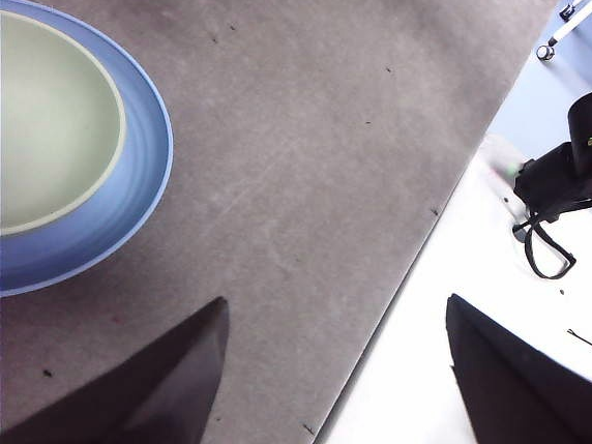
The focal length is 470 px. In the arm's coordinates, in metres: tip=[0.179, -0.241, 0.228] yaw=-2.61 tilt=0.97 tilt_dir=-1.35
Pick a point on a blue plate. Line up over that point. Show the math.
Blue plate: pixel (42, 257)
Going straight down, the gripper lands at: (205, 408)
Error right in the image ≈ -0.098 m
Error up in the image ≈ 0.058 m
Image right, in the arm's axes = (cos(yaw), sin(yaw)) = (cos(-2.61), sin(-2.61)) = (-0.862, -0.507)
Image up, in the arm's axes = (-sin(yaw), cos(yaw)) = (0.507, -0.862)
Move = error right × image right + error up × image up = -0.098 × (-0.862, -0.507) + 0.058 × (0.507, -0.862) = (0.114, 0.000) m
New position = tip + move = (0.179, -0.241) + (0.114, 0.000) = (0.293, -0.241) m
Distance to move = √(0.114² + 0.000²) = 0.114 m
Lined up already (within 0.02 m)? 0.114 ≥ 0.02, so no
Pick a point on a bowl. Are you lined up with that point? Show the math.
Bowl: pixel (63, 120)
Going straight down, the gripper lands at: (205, 408)
Error right in the image ≈ -0.111 m
Error up in the image ≈ 0.142 m
Image right, in the arm's axes = (cos(yaw), sin(yaw)) = (cos(-2.61), sin(-2.61)) = (-0.862, -0.507)
Image up, in the arm's axes = (-sin(yaw), cos(yaw)) = (0.507, -0.862)
Move = error right × image right + error up × image up = -0.111 × (-0.862, -0.507) + 0.142 × (0.507, -0.862) = (0.168, -0.066) m
New position = tip + move = (0.179, -0.241) + (0.168, -0.066) = (0.347, -0.307) m
Distance to move = √(0.168² + (-0.066)²) = 0.180 m
Lined up (within 0.02 m)? 0.180 ≥ 0.02, so no
